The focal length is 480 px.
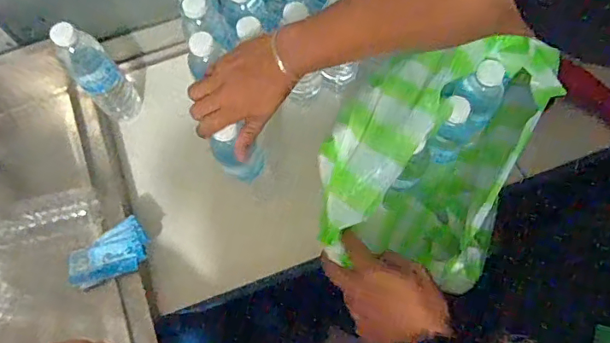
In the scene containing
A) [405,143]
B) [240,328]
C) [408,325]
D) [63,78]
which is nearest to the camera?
[408,325]

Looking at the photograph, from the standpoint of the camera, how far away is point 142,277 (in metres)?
0.670

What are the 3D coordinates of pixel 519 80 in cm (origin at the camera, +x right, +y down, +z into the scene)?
(24.6, -10.4, 55.4)

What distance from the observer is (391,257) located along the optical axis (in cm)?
48.6

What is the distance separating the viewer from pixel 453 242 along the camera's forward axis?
0.577 metres

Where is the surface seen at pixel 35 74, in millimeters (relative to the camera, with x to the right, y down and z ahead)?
(-412, -148, 739)

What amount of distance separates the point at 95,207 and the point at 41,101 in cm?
22.2

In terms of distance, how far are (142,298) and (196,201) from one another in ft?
1.150

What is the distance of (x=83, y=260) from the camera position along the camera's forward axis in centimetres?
67.1

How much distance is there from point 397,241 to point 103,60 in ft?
1.532

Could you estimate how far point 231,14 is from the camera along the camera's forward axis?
0.728 metres

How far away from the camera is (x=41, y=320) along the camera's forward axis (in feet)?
2.204

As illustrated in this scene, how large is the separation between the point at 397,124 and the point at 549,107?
7.09 inches

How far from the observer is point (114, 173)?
738 millimetres

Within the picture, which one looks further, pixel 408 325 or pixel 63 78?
pixel 63 78

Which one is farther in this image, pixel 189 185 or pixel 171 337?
pixel 189 185

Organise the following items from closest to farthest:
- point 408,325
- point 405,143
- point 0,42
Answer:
point 408,325
point 405,143
point 0,42

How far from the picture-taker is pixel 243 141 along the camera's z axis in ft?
1.861

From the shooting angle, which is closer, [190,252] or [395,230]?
[395,230]

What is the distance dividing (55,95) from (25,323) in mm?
350

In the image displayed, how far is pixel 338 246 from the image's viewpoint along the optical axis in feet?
1.688

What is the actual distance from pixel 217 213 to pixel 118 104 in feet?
1.050

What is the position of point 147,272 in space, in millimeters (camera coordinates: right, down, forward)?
(-220, 142, 676)
